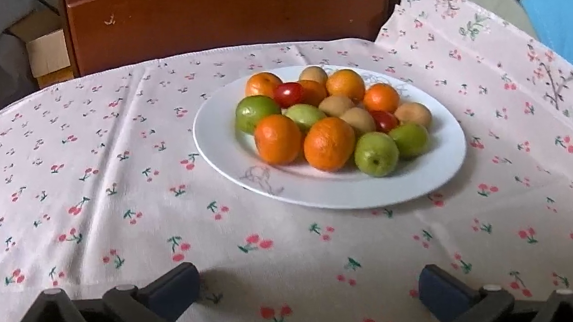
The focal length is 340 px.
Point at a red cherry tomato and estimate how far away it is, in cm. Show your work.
Location: (289, 93)
Endpoints: (275, 100), (303, 87)
Apparent span = sqrt((303 - 275)^2 + (100 - 87)^2) = 31 px
Real span: about 2.2 cm
Depth = focal length * real span / apparent span = 340 * 2.2 / 31 = 24.1 cm
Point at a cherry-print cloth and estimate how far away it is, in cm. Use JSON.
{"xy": [88, 189], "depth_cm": 19.7}
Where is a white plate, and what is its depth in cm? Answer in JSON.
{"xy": [228, 150], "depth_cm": 21.2}
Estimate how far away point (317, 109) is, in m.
0.224
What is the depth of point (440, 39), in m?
0.328
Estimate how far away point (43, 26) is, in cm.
46.2
